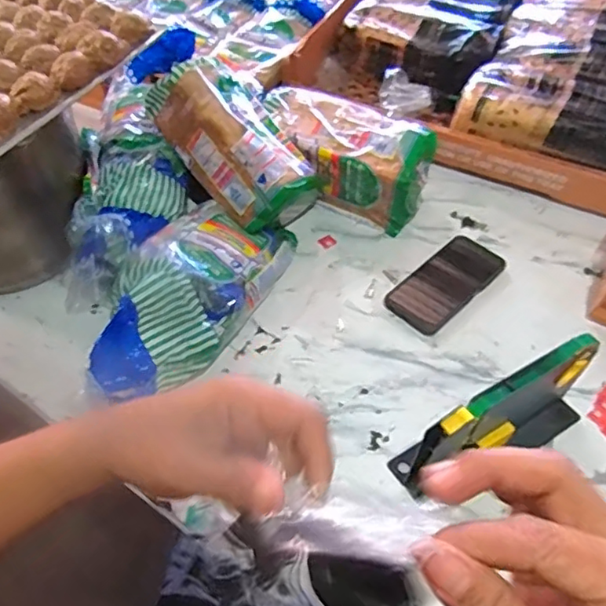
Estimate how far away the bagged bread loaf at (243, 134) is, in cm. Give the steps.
Edges: (175, 66), (292, 223)
Physical size: about 28.1 cm
Size in the image = sqrt((292 - 175)^2 + (223 - 66)^2) = 196 px
Focal length: about 580 px
Depth = focal length * physical size / size in the image = 580 * 28.1 / 196 = 83.2 cm
